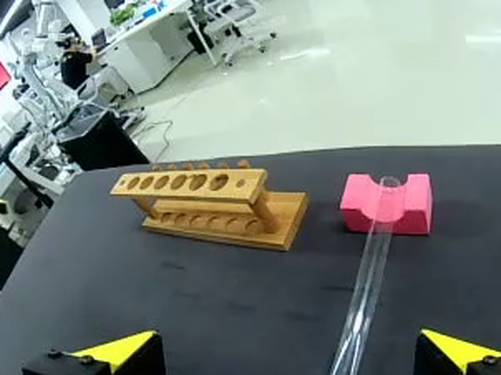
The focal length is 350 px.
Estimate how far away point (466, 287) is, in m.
0.26
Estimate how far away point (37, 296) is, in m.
0.49
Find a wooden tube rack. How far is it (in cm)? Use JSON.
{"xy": [244, 221], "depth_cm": 39.1}
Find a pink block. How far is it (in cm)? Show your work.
Position in the image: (407, 209)
Endpoints: (340, 204), (432, 204)
Apparent size = 432 − 340 = 92 px
True size ≈ 8.2 cm
Distance from the camera = focal length × true size ÷ apparent size = 350 × 8.2 ÷ 92 = 31.2 cm
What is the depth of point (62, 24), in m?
2.07
